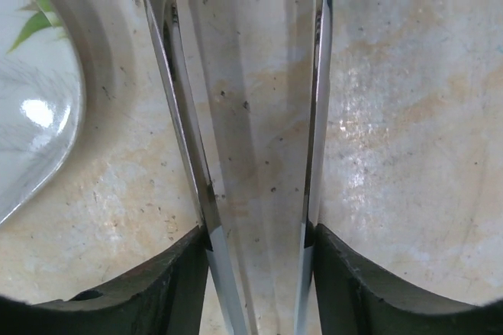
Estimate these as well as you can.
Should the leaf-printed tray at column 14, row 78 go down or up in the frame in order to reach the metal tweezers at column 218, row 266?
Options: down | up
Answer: down
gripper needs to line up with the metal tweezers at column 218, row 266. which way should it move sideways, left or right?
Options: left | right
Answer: left
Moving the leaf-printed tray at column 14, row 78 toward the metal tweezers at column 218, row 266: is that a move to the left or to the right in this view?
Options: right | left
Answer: right
